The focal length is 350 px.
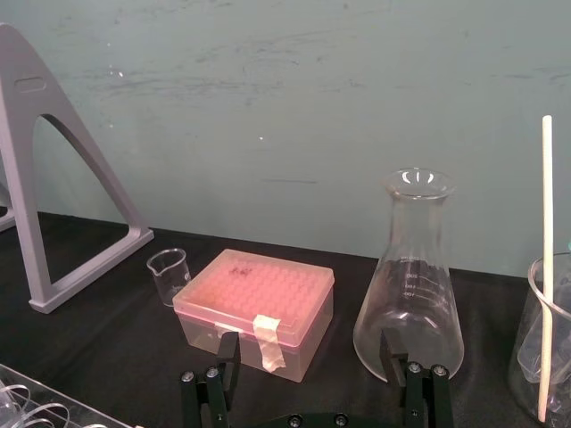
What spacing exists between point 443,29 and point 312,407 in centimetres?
50.6

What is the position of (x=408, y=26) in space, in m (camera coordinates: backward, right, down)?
(-0.501, 0.171, -0.279)

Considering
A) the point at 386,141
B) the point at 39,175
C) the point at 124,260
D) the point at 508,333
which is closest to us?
the point at 508,333

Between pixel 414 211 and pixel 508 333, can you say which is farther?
pixel 508 333

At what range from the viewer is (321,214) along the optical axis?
71.3 centimetres

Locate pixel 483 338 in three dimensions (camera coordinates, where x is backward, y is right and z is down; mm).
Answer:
(-288, 160, 98)

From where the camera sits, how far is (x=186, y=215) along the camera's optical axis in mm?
867

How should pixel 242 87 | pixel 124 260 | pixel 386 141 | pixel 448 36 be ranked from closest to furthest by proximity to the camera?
1. pixel 124 260
2. pixel 448 36
3. pixel 386 141
4. pixel 242 87

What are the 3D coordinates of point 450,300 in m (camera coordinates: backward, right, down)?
(-0.253, 0.116, 0.059)

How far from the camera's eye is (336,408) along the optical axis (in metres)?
0.25

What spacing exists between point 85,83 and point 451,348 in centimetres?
88.5

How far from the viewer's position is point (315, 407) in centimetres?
25.1

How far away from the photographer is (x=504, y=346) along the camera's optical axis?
279 mm

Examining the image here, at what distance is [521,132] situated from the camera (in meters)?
0.51

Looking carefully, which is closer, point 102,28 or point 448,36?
point 448,36

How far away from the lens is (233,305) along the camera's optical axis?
283 mm

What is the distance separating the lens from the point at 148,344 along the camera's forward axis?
32.2cm

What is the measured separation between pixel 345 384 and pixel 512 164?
1.488 ft

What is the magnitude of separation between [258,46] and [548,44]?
42.1 centimetres

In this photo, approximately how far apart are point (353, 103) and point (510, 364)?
1.468 ft

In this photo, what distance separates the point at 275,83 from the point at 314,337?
47.8 centimetres

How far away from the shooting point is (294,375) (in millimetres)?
267

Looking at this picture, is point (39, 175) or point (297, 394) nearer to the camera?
point (297, 394)
